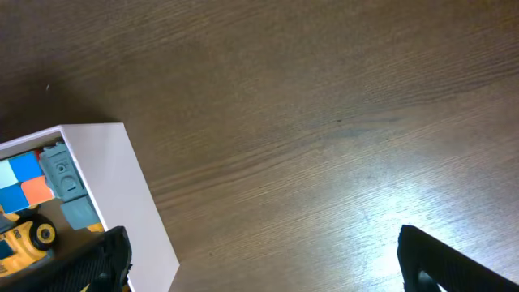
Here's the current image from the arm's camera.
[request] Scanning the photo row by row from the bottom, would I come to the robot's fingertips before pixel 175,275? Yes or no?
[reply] No.
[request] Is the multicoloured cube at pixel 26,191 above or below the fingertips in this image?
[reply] Above.
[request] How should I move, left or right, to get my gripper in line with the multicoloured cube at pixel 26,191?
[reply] Left.
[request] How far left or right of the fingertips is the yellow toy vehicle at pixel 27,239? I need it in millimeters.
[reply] Left 242 mm.
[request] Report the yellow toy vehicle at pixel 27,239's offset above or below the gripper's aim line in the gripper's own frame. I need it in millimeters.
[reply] Down 133 mm.
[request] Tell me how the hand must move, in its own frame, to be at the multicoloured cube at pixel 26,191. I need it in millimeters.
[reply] Left 226 mm, down 76 mm, forward 139 mm.
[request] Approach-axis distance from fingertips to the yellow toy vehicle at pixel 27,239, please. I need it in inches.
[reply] 5.3 in.
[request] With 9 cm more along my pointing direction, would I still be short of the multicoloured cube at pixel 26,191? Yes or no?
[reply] Yes.
